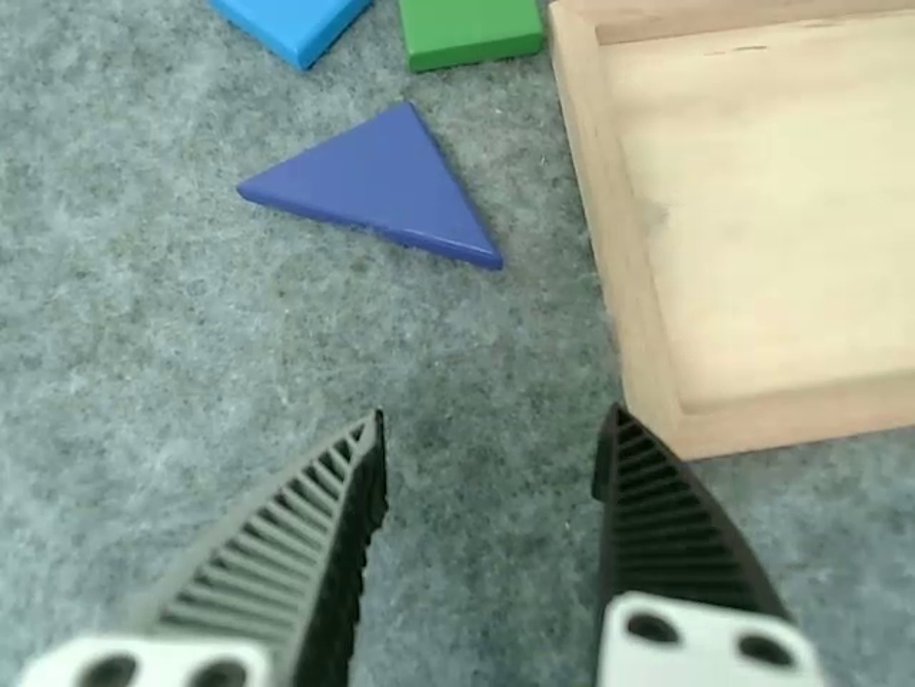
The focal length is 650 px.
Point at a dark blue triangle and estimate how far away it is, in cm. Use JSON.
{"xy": [375, 185], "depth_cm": 12.8}
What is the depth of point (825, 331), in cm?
12.5
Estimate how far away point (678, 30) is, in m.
0.140
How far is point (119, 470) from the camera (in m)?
0.118
